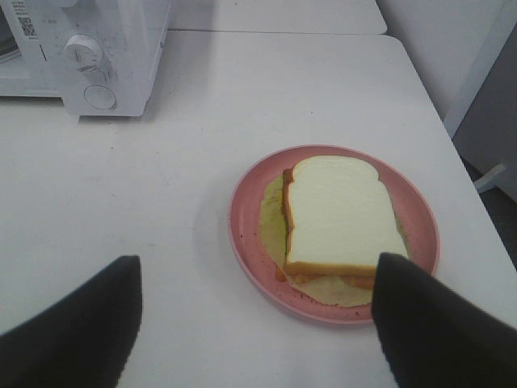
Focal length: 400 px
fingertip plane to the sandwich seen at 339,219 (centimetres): 23.5
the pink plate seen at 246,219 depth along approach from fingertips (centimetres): 27.8
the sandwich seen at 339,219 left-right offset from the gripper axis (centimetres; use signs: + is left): -8.0
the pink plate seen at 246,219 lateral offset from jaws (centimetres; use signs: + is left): 0.6
